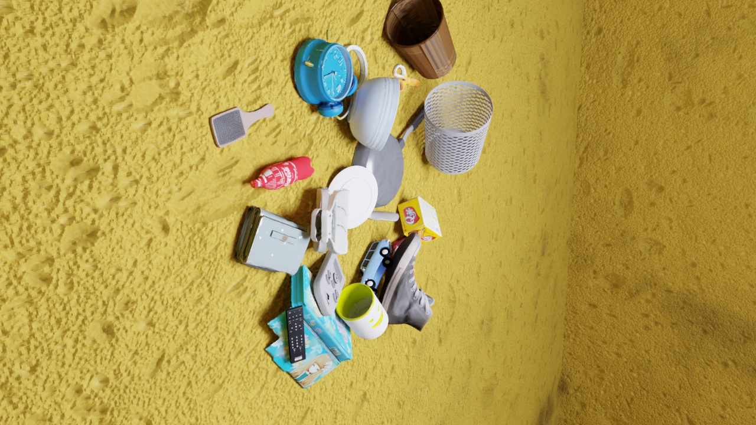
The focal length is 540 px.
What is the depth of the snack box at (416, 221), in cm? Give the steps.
Edge pixels: (417, 196), (428, 241)
Real span across the line of sight: about 11.4 cm
Span in pixels = sqrt((428 - 417)^2 + (241 - 196)^2) = 46 px
Depth = focal length * real span / span in pixels = 540 * 11.4 / 46 = 133.8 cm
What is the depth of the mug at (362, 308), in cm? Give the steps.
Edge pixels: (343, 287), (382, 334)
Real span across the line of sight: about 12.4 cm
Span in pixels = sqrt((382 - 343)^2 + (334 - 287)^2) = 61 px
Depth = focal length * real span / span in pixels = 540 * 12.4 / 61 = 109.8 cm
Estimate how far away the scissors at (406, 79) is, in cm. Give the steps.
Edge pixels: (394, 67), (420, 85)
Real span across the line of sight: about 7.5 cm
Span in pixels = sqrt((420 - 394)^2 + (85 - 67)^2) = 32 px
Depth = focal length * real span / span in pixels = 540 * 7.5 / 32 = 126.6 cm
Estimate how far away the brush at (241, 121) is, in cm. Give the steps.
Edge pixels: (212, 133), (274, 109)
Real span across the line of sight: about 10.6 cm
Span in pixels = sqrt((274 - 212)^2 + (133 - 109)^2) = 66 px
Depth = focal length * real span / span in pixels = 540 * 10.6 / 66 = 86.7 cm
